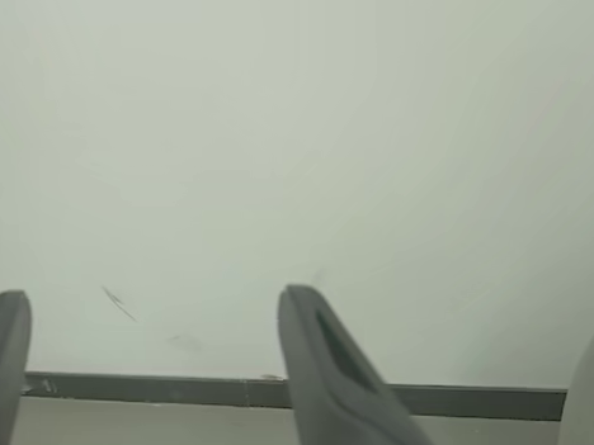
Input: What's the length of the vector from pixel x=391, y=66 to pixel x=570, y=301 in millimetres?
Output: about 297mm
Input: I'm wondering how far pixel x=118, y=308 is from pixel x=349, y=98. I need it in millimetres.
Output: about 379mm
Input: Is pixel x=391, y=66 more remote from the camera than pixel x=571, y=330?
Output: no
